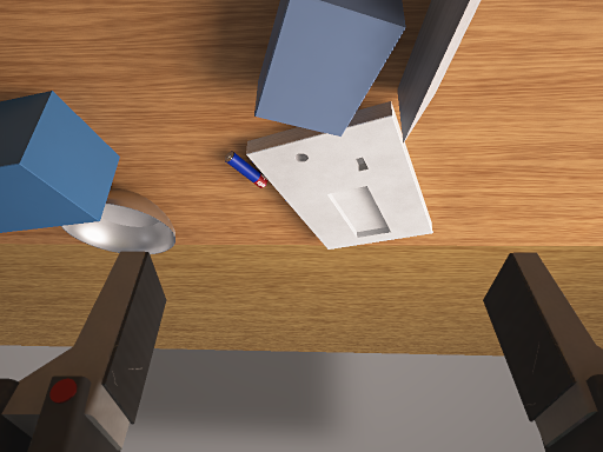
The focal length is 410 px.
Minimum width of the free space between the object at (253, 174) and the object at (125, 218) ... 0.089 meters
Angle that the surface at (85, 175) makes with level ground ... 90°
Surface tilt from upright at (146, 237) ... 42°
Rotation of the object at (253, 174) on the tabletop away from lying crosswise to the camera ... 56°
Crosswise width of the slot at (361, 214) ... 0.036 meters
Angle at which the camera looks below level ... 29°
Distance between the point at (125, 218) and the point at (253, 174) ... 0.163 meters
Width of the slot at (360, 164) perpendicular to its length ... 0.008 meters
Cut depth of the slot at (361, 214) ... 0.007 meters
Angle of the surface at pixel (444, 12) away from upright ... 0°
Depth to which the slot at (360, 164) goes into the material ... 0.007 meters
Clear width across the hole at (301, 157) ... 0.011 meters
